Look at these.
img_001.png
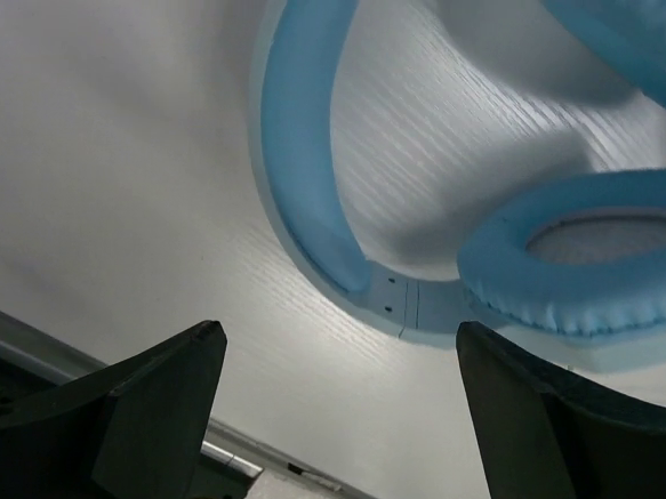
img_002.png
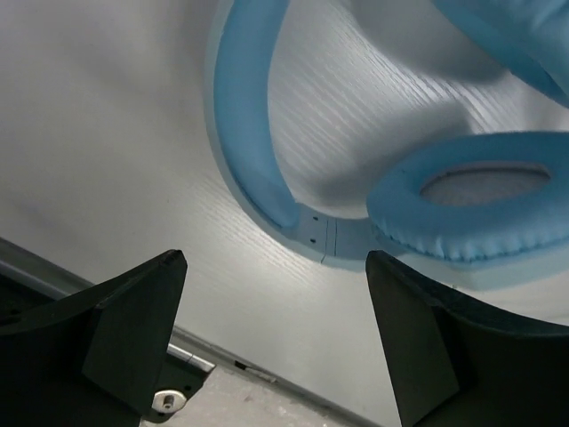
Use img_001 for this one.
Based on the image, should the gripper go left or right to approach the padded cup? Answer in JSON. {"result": "right"}
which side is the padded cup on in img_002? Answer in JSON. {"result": "right"}
